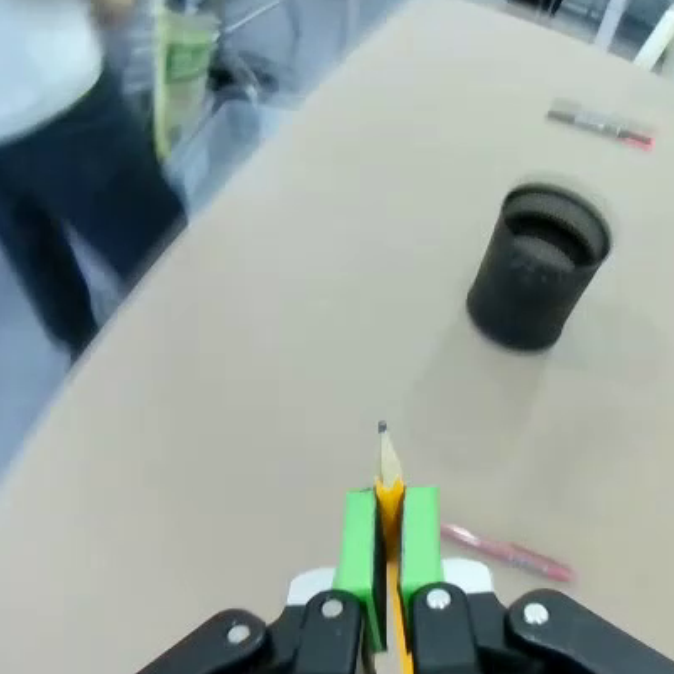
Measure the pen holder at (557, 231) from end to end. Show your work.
Physical size ≈ 12.5 cm
Endpoints: (509, 347), (569, 194)
Size in pixels = √((569 - 509)² + (347 - 194)²) = 164 px
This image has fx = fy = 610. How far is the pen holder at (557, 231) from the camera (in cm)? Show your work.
Distance from the camera = focal length × physical size / size in pixels = 610 × 12.5 / 164 = 46.5 cm
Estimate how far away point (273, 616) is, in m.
0.346
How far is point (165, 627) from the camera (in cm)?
33.2
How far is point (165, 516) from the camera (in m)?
0.369
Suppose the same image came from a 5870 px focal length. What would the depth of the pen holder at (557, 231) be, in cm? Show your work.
Distance from the camera = focal length × physical size / size in pixels = 5870 × 12.5 / 164 = 447.4 cm
